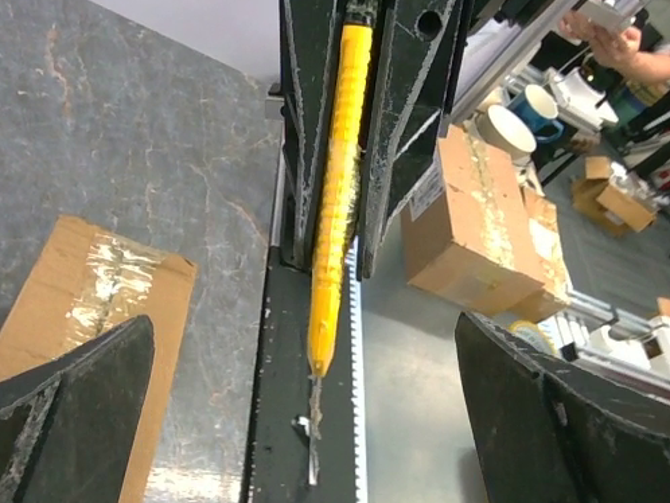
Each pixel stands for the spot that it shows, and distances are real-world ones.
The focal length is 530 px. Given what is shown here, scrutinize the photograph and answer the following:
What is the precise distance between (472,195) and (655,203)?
126.27 inches

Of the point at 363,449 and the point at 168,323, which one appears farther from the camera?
the point at 363,449

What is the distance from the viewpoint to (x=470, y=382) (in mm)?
138

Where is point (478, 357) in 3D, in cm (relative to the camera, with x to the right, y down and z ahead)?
(3.5, 2.6, 13.1)

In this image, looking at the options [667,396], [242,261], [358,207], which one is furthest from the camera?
[667,396]

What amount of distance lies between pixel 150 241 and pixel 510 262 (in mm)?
462

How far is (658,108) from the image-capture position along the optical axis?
4.131 metres

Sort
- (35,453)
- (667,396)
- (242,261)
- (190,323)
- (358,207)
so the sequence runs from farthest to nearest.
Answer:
(667,396)
(242,261)
(190,323)
(358,207)
(35,453)

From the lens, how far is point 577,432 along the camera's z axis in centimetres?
8.3

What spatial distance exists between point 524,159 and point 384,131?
0.936 meters

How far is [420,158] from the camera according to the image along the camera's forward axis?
21.4 centimetres

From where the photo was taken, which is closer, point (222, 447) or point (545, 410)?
point (545, 410)

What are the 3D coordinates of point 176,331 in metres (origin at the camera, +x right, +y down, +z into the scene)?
(-0.115, 0.058, 0.379)

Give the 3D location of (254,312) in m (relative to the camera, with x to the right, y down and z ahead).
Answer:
(-0.091, 0.069, 0.591)

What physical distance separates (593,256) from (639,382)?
2433 millimetres

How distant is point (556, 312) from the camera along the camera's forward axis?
0.824 metres

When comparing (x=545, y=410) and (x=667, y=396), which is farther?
(x=667, y=396)

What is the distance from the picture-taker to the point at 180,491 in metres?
0.447

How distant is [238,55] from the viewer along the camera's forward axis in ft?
2.752

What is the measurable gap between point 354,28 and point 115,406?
12.9 cm

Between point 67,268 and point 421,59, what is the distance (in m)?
0.296

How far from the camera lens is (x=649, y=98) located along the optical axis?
163.45 inches

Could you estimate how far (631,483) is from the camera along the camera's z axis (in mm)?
70
